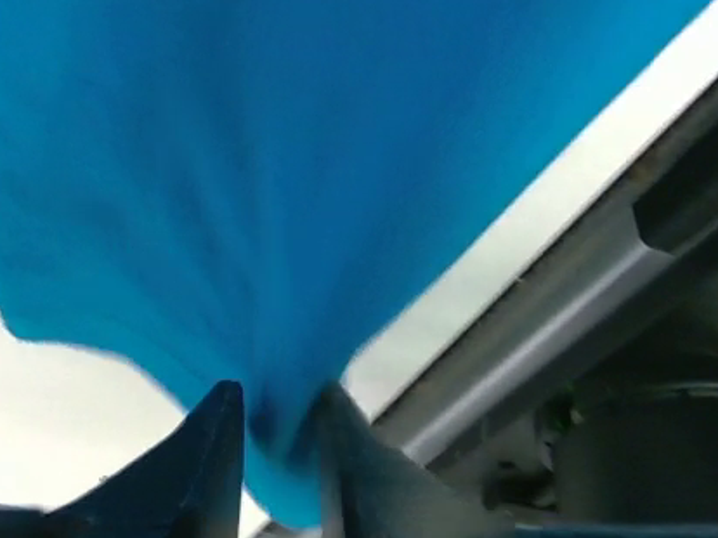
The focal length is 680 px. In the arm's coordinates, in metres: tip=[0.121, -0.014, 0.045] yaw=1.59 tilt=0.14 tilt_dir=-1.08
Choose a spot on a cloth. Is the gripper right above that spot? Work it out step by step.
Cloth: pixel (146, 153)
Where the gripper would land: (297, 268)
Error right in the picture: about -0.032 m
Error up in the picture: about 0.037 m
Picture right, in the arm's axes = (cos(yaw), sin(yaw)) = (cos(1.59), sin(1.59)) = (-0.019, 1.000)
Picture up, in the arm's axes = (-sin(yaw), cos(yaw)) = (-1.000, -0.019)
Move = error right * picture right + error up * picture up = -0.032 * (-0.019, 1.000) + 0.037 * (-1.000, -0.019) = (-0.036, -0.033) m
Target = tip + move = (0.121, -0.014) + (-0.036, -0.033) = (0.085, -0.047) m
Distance to move = sqrt((-0.036)^2 + (-0.033)^2) = 0.049 m
Lined up (within 0.02 m)? 0.049 >= 0.02, so no
